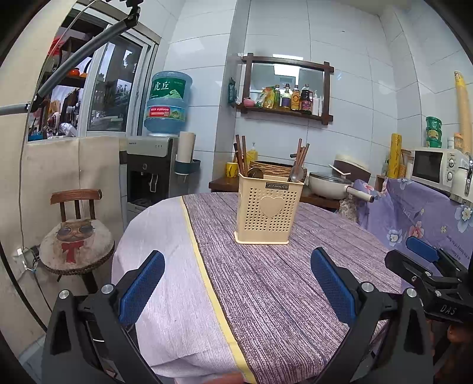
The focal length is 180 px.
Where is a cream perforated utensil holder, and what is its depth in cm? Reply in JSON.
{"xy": [268, 201], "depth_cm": 38.7}
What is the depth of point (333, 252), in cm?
39.7
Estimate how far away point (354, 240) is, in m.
0.471
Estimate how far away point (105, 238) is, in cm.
49.9
